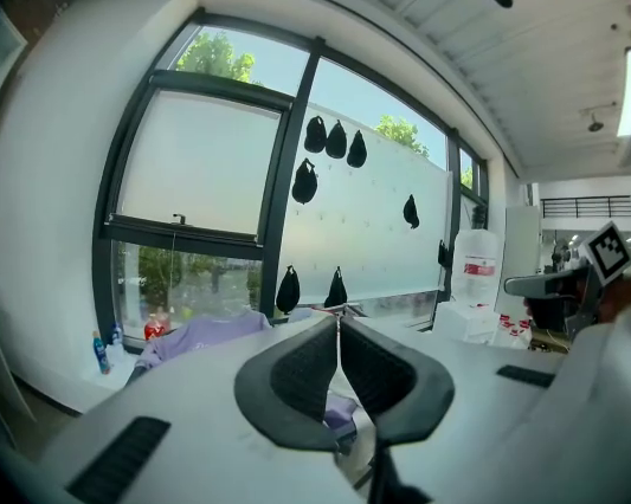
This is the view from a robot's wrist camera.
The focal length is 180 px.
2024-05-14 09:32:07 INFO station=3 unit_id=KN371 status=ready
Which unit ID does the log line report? KN371
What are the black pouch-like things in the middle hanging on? A pale board in front of the window
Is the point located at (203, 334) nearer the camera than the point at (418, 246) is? yes
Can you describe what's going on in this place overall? This is a wide, curved view of a bright indoor room with white walls and large dark-framed windows, with green trees outside. A black two-fingered gripper is in the foreground, with some purple fabric beyond it. Several black pouch-like items hang on a pale board by the window.
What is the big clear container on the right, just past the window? A large water bottle
